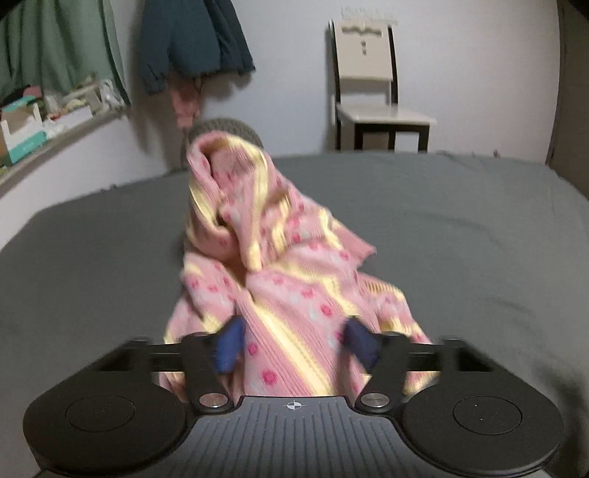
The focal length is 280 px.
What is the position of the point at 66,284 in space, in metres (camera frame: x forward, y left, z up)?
(0.241, 0.281, -0.035)

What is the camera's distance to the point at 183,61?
2.699 feet

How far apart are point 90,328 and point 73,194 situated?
0.81m

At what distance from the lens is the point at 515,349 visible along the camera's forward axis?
0.15 meters

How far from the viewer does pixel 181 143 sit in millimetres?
1391

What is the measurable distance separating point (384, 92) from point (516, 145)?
1.30 meters

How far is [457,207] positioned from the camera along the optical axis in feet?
0.99

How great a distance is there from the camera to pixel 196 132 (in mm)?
1343

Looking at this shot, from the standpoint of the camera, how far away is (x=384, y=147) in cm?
148.1

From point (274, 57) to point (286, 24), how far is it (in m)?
0.21

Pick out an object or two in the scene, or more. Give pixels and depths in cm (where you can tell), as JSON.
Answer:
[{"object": "grey bed sheet", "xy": [460, 228], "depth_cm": 26.8}, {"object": "pink knit garment", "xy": [280, 265]}, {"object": "chair", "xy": [372, 92], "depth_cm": 129.0}]

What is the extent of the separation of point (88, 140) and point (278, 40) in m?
1.05

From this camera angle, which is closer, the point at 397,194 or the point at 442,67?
the point at 397,194

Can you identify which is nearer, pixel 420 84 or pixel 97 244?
pixel 97 244

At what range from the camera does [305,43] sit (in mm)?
1133

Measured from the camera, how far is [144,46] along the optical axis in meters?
0.68

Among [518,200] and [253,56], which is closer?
[518,200]

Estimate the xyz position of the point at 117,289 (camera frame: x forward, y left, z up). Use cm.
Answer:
(23.2, 18.3, -3.4)
